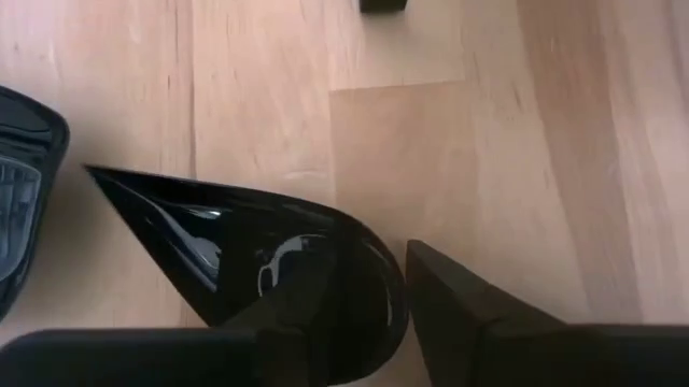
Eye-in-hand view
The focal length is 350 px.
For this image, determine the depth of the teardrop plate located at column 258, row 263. It's about 9.3cm away.
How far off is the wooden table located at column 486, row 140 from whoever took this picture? 11.9cm from the camera.
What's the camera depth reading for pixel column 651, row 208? Estimated at 11.5cm.
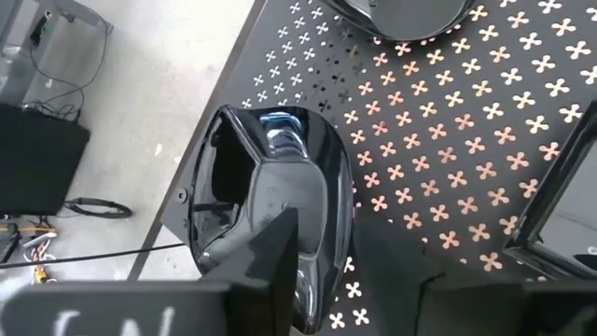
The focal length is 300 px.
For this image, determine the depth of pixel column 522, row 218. It's about 10.7cm away.
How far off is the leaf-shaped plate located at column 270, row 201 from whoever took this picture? 11.4cm from the camera.
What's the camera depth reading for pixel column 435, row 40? Estimated at 13.6cm.
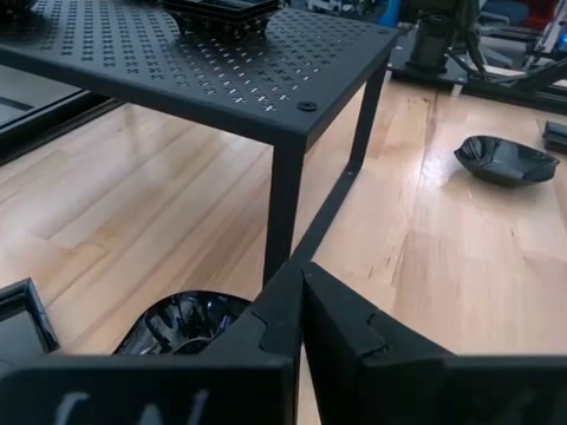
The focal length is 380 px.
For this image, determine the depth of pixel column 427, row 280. It's about 29.3cm away.
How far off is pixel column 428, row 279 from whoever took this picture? 29.4cm from the camera.
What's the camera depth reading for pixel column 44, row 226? Estimated at 29.9cm.
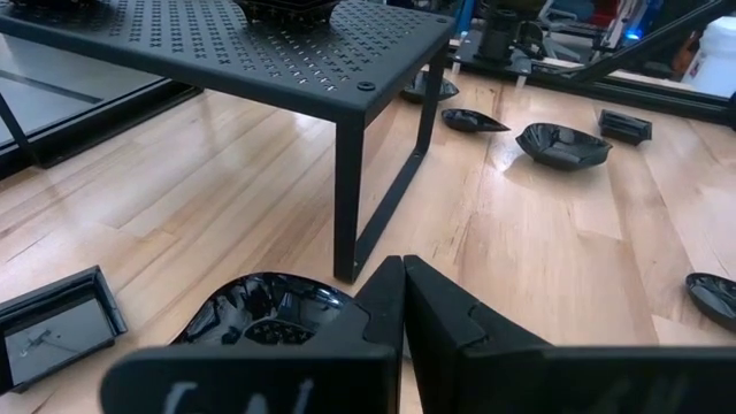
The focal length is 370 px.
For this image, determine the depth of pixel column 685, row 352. It's about 3.4cm away.
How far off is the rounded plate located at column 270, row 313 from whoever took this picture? 20.9cm from the camera.
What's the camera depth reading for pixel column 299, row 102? Estimated at 18.1cm.
